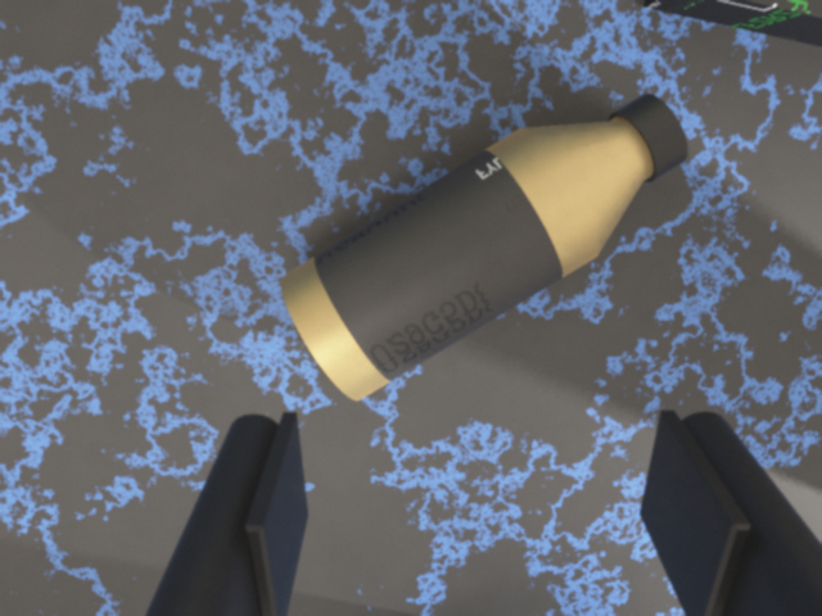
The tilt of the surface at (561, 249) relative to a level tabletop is 25°.
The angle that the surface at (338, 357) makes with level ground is 5°.
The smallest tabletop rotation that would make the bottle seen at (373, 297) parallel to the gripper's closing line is 31°.
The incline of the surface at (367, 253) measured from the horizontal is 50°.
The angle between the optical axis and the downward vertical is 15°.
